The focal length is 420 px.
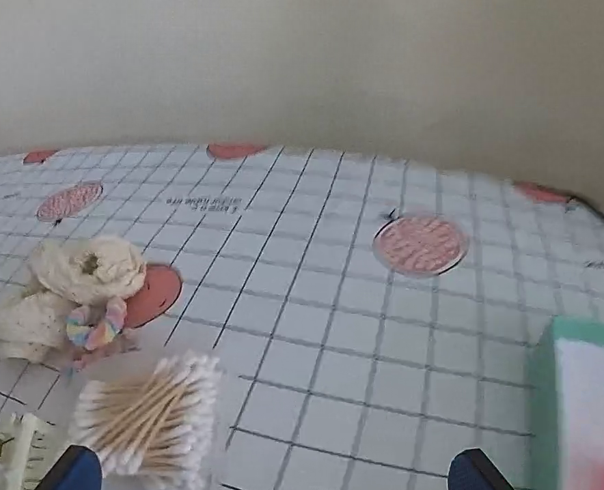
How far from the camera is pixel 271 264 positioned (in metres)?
0.274

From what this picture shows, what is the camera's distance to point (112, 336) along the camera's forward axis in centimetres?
20.2

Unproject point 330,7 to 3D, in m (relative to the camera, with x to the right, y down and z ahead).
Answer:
(0.032, -0.245, 0.379)

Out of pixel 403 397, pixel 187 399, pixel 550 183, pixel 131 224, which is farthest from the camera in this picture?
pixel 550 183

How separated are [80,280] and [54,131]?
1.607 feet

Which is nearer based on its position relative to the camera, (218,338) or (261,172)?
(218,338)

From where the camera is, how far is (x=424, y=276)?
260mm

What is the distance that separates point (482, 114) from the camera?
0.401 meters

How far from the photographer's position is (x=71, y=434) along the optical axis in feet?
0.501

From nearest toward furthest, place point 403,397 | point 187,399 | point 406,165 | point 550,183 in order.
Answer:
point 187,399 → point 403,397 → point 406,165 → point 550,183

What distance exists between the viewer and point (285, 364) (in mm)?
213

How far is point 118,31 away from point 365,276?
0.437 metres

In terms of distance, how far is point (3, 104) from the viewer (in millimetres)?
559

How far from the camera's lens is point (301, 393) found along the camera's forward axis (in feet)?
0.653

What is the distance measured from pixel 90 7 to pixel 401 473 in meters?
0.581

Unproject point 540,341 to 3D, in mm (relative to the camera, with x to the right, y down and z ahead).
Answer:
(131, 46, 198)

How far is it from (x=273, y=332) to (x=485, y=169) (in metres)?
0.331

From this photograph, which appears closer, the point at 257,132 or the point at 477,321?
the point at 477,321

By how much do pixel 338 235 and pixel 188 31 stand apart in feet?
1.041

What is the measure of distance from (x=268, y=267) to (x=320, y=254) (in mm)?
35

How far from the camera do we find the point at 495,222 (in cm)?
30.3

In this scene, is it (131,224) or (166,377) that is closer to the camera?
(166,377)

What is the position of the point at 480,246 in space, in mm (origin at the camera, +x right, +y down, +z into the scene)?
(127, -3, 281)
